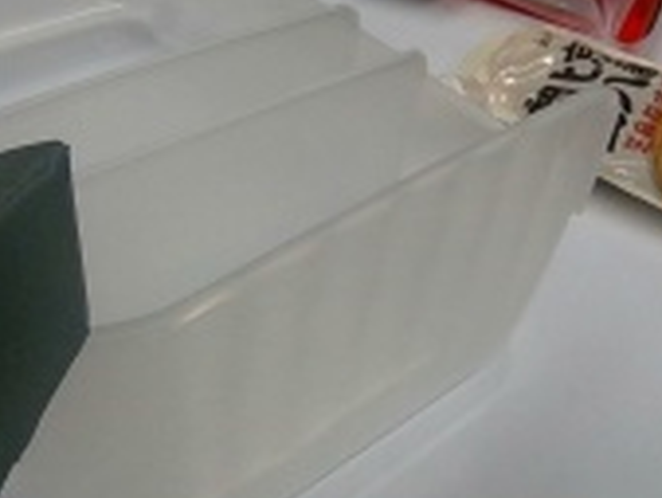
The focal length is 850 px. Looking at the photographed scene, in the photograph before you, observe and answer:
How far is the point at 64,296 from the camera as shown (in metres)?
0.096

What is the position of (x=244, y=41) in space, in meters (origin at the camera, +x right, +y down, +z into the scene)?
(-0.021, -0.052, 0.213)

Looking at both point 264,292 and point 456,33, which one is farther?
point 456,33

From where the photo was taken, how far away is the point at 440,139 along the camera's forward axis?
0.231 m

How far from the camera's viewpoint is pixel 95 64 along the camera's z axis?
0.313 meters

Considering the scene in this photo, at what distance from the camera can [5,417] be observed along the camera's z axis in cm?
8.4

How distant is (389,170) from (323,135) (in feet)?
0.116

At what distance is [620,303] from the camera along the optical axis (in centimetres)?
24.7

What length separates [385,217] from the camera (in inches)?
5.23

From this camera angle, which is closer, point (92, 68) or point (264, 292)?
point (264, 292)

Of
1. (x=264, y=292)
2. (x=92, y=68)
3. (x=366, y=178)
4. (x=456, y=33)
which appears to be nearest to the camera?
(x=264, y=292)

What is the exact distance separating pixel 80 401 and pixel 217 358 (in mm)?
20

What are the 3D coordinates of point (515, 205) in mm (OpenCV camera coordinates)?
(36, -9, 164)

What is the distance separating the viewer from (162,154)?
186mm

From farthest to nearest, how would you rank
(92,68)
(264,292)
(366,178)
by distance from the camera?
1. (92,68)
2. (366,178)
3. (264,292)

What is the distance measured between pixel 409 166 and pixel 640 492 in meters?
0.105

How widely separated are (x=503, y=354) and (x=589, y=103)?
9.2 cm

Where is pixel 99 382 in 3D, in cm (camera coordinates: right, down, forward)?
(-3.1, 1.8, 11.5)

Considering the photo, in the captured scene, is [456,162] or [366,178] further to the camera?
[366,178]

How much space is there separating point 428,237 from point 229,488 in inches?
2.41

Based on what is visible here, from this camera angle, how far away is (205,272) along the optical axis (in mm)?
223

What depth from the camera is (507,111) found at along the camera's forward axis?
0.295m

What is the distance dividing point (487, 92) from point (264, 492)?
0.174 meters
